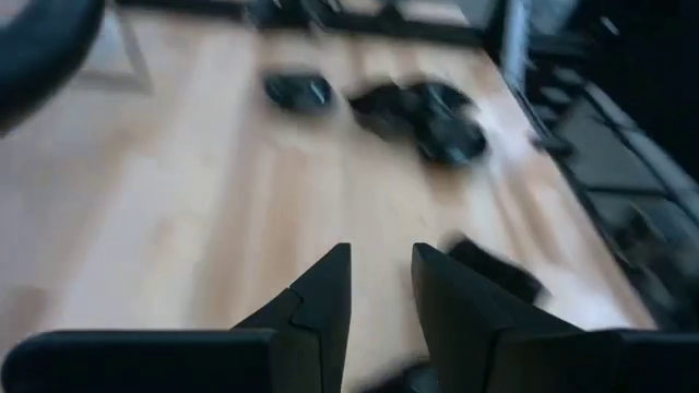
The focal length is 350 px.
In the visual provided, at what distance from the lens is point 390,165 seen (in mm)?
409

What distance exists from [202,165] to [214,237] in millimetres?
95

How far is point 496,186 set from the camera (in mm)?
409

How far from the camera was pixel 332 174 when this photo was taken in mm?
387

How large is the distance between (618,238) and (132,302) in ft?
1.476

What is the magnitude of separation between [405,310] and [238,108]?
0.314 meters

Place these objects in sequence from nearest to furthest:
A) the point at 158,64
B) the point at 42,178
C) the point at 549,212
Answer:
the point at 42,178, the point at 549,212, the point at 158,64

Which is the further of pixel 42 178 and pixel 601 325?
pixel 42 178

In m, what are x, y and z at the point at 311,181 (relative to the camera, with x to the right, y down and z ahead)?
(-0.042, -0.019, 0.375)

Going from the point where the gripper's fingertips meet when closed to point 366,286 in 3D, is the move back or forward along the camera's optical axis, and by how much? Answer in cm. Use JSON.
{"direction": "forward", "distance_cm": 19.3}

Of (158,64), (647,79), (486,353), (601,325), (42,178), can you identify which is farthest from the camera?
(647,79)

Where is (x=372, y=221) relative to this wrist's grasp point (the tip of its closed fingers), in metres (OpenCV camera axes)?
(0.011, 0.002, 0.241)

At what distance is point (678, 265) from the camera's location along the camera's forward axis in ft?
1.062

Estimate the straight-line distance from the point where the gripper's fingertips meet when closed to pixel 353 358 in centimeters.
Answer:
18.2

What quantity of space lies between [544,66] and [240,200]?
606mm

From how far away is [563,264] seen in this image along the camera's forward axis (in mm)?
346

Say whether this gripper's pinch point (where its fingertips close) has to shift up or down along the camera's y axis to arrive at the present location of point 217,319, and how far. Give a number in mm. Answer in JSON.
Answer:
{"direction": "down", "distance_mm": 72}

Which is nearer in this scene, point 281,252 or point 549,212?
point 281,252

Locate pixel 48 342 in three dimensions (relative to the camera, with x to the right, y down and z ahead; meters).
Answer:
(-0.030, 0.014, 0.035)

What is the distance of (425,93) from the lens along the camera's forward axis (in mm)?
462

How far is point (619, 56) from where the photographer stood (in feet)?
2.100

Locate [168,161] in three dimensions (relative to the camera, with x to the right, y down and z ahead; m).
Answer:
(-0.191, -0.041, 0.366)

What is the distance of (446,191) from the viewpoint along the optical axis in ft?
1.286

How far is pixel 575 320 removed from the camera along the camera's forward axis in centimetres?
30.8

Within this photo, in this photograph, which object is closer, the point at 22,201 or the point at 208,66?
the point at 22,201

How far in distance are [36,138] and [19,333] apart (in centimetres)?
22.0

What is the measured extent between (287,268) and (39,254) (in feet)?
0.651
